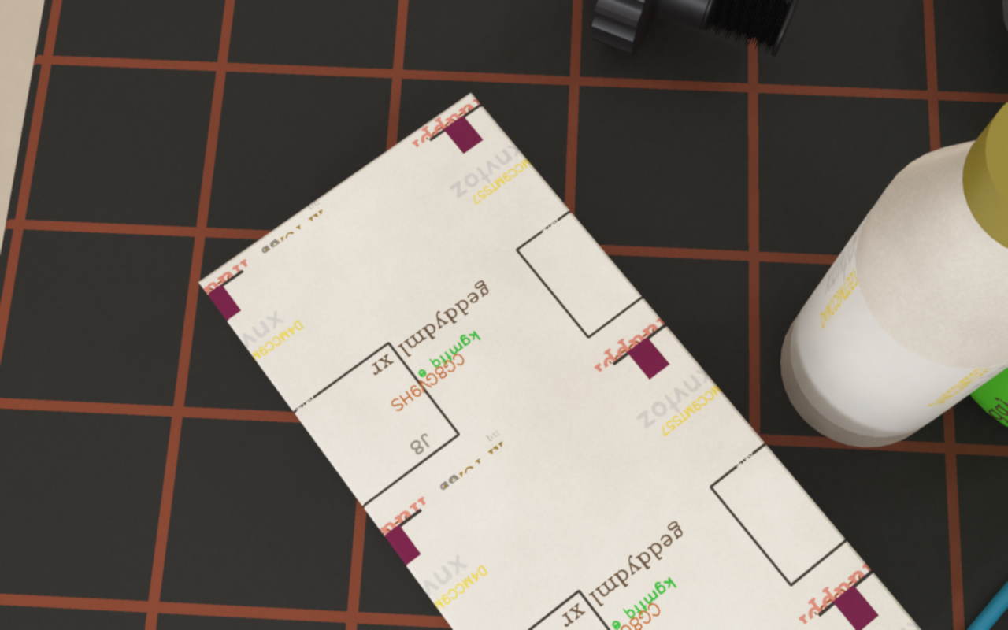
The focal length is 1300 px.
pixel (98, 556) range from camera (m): 0.37
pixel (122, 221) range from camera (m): 0.40
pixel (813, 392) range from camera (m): 0.35
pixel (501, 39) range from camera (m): 0.41
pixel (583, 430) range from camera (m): 0.33
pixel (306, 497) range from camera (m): 0.37
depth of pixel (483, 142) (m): 0.36
